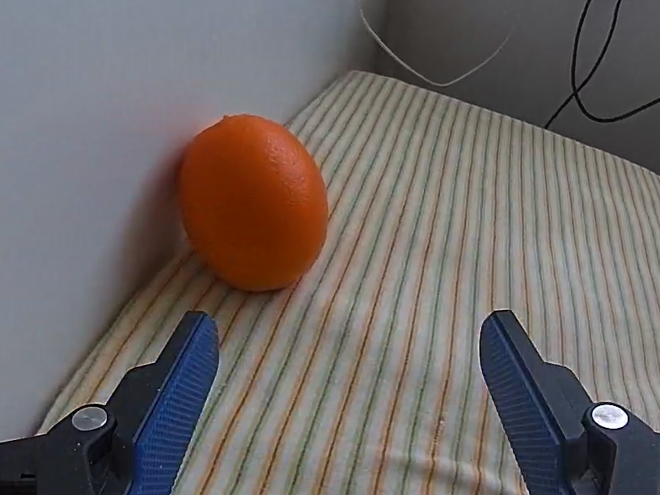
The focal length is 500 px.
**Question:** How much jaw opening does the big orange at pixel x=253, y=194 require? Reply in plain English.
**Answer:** 6.1 cm, roughly.

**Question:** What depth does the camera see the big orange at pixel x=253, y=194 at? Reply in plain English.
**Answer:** I'd say 18.8 cm.

